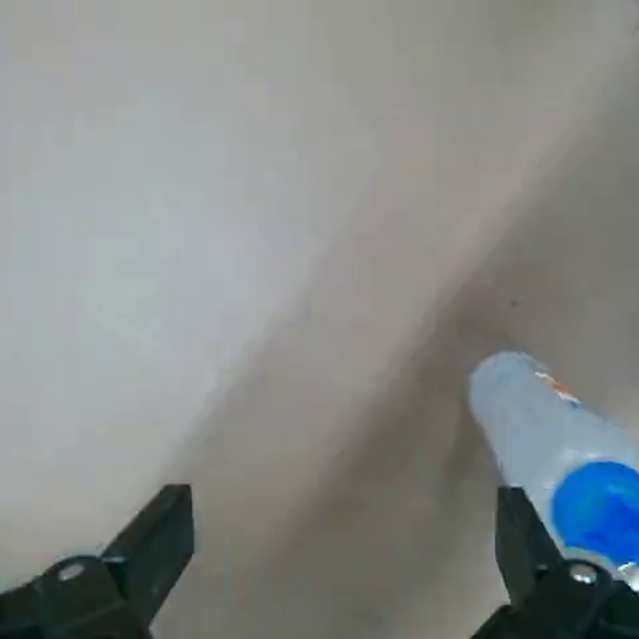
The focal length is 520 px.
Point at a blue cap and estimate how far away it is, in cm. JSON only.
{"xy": [605, 509], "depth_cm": 28.4}
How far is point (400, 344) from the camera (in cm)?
53.3
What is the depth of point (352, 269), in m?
0.517
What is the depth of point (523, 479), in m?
0.338
